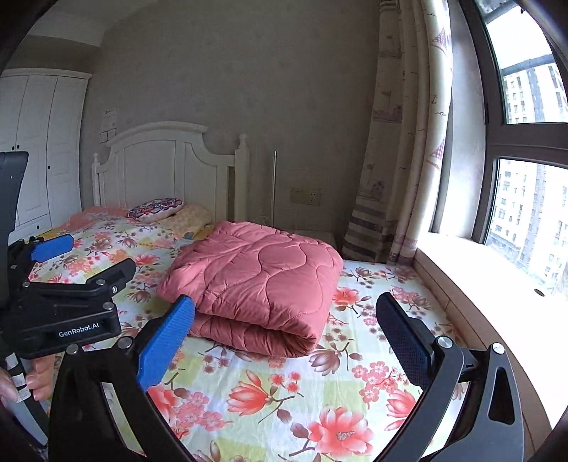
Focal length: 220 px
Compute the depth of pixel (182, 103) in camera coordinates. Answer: Maybe 126.7 centimetres.
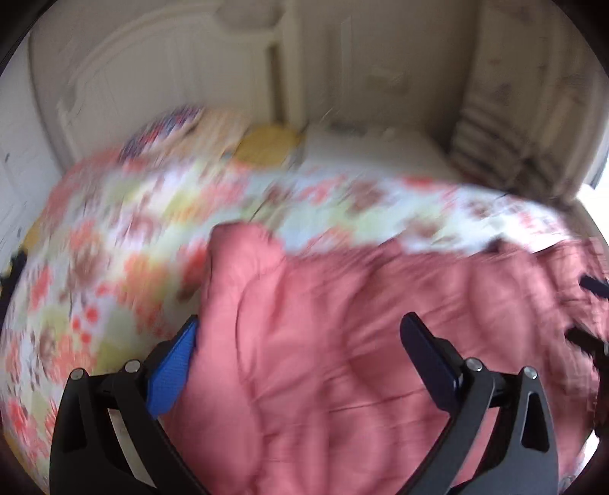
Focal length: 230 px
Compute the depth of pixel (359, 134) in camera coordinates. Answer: Maybe 78.1 centimetres.
